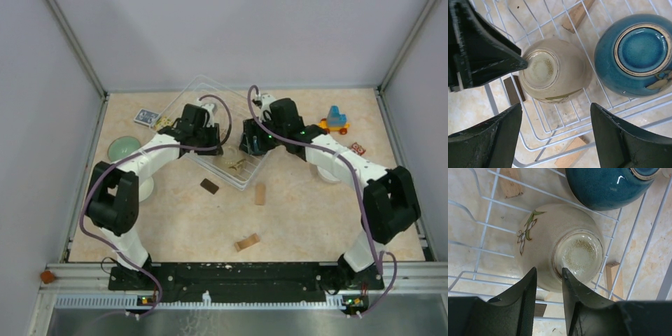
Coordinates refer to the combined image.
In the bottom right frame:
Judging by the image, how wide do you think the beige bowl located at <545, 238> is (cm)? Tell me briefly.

Around 10.0 cm, I'd say.

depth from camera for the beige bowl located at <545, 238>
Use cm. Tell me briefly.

Roughly 14.8 cm from the viewpoint.

